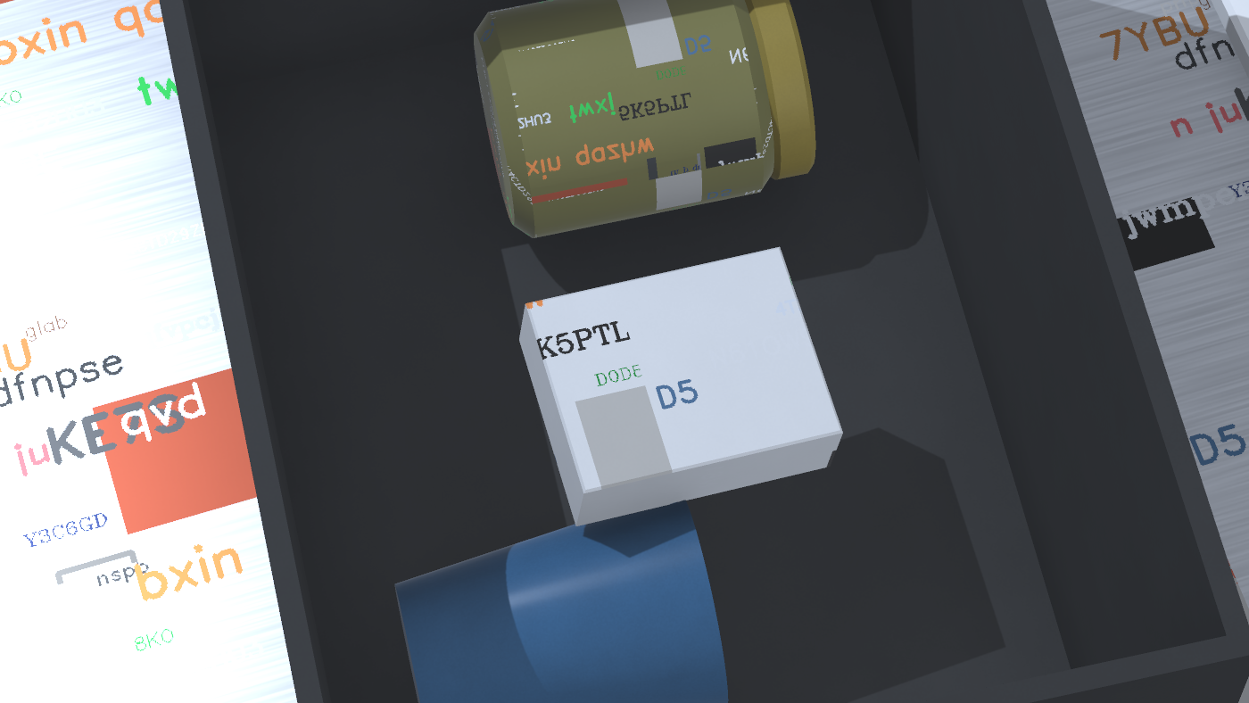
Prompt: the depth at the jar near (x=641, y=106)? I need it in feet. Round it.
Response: Around 4 feet.

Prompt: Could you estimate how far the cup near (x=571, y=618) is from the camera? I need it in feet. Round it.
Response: Around 4 feet.

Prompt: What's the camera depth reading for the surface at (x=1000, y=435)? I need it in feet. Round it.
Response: Around 4 feet.

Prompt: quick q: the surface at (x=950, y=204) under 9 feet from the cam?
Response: Yes.

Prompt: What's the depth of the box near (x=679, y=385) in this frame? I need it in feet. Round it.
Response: Around 4 feet.

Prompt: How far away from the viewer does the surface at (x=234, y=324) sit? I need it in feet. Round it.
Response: Around 3 feet.

